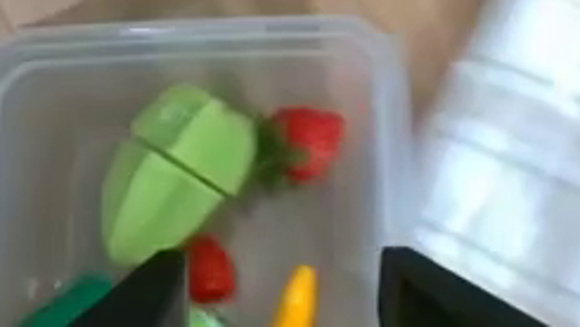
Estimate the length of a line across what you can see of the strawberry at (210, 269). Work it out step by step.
Physical span ≈ 2.6 cm
Opposite edges: (208, 237), (212, 301)
Apparent span = √((212 - 208)² + (301 - 237)²) = 64 px
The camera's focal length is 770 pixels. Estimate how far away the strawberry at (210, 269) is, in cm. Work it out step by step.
Distance from the camera = focal length × physical span / apparent span = 770 × 2.6 / 64 = 31.3 cm
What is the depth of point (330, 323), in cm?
31.8
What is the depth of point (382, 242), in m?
0.263
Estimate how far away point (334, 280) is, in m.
0.322
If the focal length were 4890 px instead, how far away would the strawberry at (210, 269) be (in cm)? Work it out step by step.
Distance from the camera = focal length × physical span / apparent span = 4890 × 2.6 / 64 = 198.7 cm
